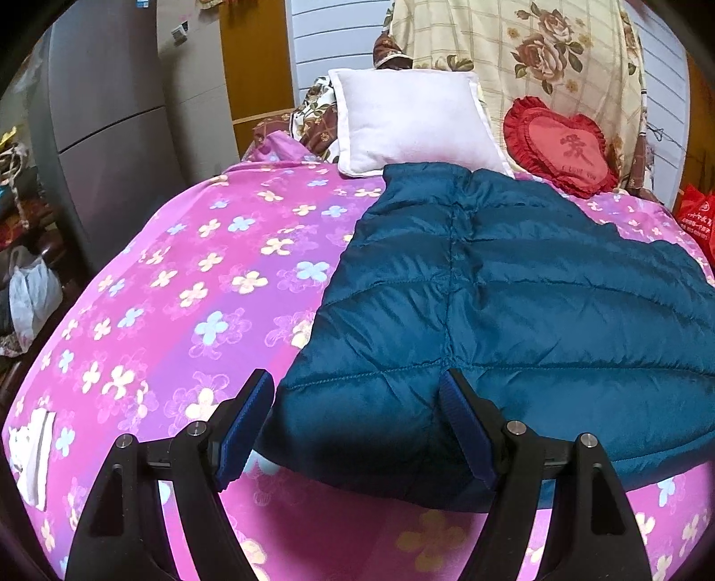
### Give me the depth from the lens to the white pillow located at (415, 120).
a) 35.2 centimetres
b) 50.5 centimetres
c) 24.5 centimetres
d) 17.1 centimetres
b

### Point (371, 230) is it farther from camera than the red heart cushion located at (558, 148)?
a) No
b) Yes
a

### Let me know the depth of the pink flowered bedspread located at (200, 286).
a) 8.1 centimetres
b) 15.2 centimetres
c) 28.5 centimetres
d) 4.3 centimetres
c

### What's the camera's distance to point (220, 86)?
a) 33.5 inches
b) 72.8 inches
a

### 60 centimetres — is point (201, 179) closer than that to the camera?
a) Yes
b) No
b

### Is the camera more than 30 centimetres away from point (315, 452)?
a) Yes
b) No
b

